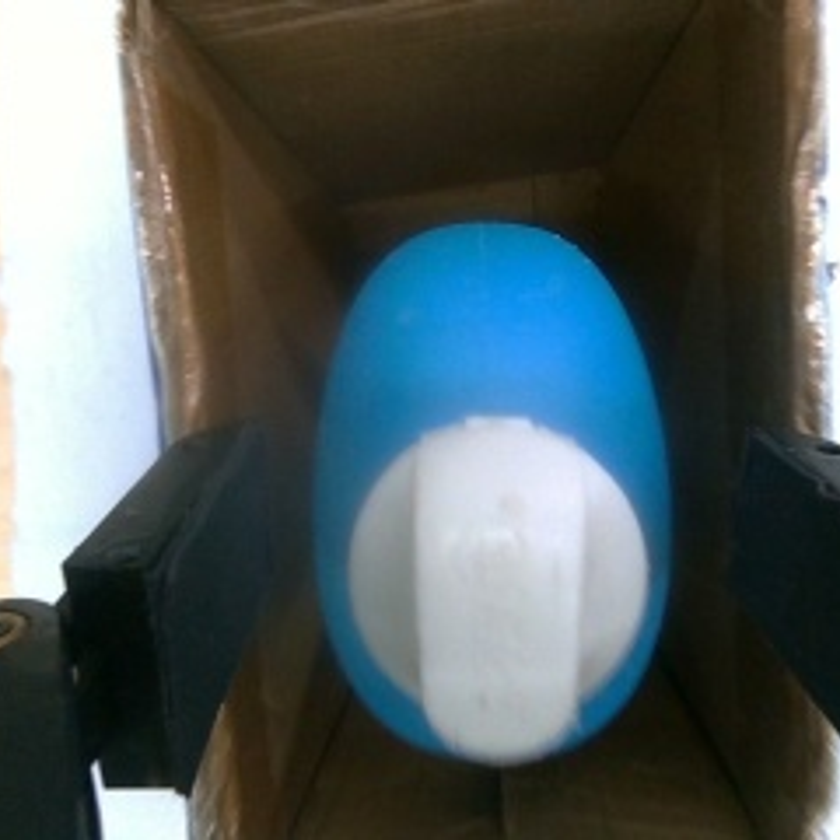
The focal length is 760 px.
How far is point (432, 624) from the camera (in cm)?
7.2
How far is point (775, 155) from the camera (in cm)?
11.2
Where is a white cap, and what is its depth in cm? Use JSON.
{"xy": [498, 540], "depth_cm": 7.2}
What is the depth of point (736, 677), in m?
0.129
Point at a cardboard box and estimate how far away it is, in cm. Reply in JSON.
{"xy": [344, 124], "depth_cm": 18.1}
